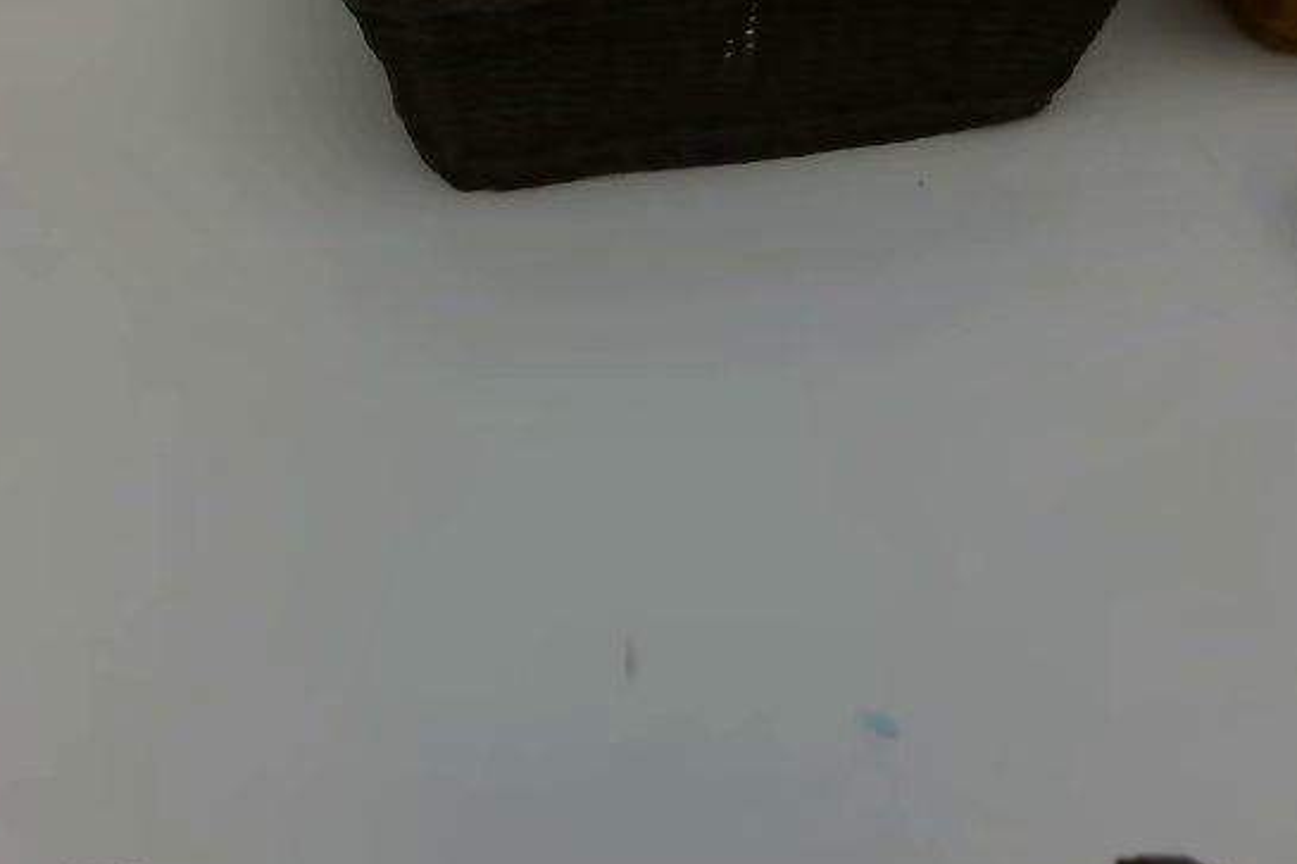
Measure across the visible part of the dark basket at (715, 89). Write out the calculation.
Actual size ~ 24.6 cm
Opposite edges: (391, 86), (1060, 86)
Apparent size = 1060 - 391 = 669 px
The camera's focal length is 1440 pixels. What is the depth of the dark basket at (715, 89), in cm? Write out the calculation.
Depth = focal length * actual size / apparent size = 1440 * 24.6 / 669 = 53.0 cm
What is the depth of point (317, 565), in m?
0.43
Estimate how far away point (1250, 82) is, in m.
0.57
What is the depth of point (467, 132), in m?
0.49
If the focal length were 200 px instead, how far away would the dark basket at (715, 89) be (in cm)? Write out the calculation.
Depth = focal length * actual size / apparent size = 200 * 24.6 / 669 = 7.4 cm
